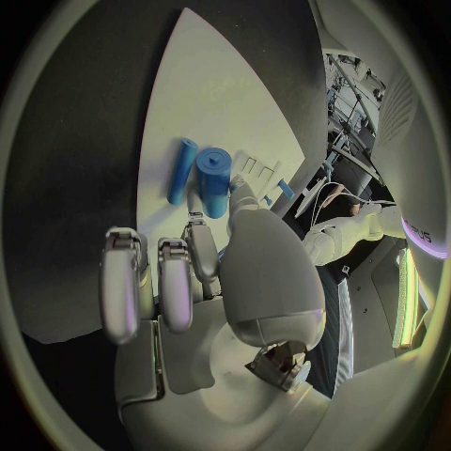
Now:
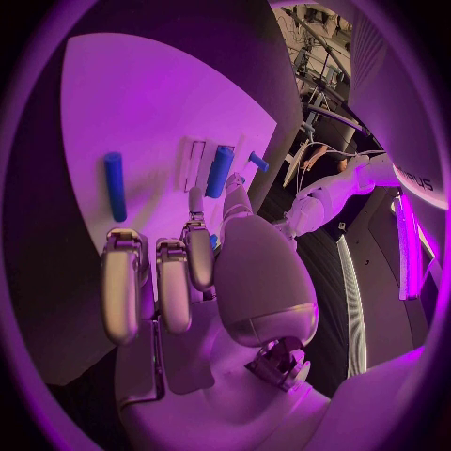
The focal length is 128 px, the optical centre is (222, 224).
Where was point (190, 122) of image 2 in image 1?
[248, 139]
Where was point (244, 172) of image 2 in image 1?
[271, 193]
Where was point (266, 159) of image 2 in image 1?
[291, 187]
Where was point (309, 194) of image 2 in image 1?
[323, 230]
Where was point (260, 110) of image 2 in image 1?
[296, 144]
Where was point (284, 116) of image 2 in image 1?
[312, 152]
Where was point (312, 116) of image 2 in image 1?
[333, 156]
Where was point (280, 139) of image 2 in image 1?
[304, 172]
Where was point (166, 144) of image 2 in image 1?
[228, 150]
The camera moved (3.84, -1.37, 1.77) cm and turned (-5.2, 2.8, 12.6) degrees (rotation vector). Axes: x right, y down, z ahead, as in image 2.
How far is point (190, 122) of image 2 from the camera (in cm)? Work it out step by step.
Same point in image 1: (248, 139)
Lens distortion: too large to triangulate
Estimated depth ≈ 11.4 cm
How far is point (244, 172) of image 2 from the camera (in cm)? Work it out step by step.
Same point in image 1: (271, 193)
Lens distortion: too large to triangulate
Estimated depth ≈ 28.0 cm
